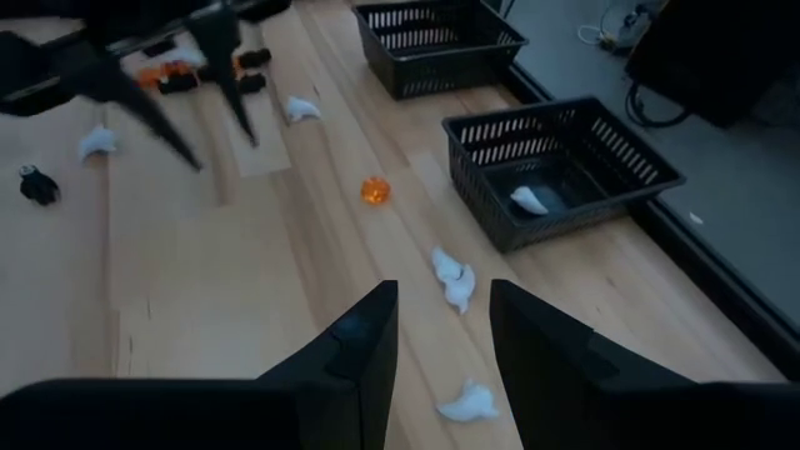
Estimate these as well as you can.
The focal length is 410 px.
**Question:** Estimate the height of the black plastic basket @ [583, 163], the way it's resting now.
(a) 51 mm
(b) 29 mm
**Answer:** (a) 51 mm

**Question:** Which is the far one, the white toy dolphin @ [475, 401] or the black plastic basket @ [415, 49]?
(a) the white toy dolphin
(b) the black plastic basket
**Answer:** (b) the black plastic basket

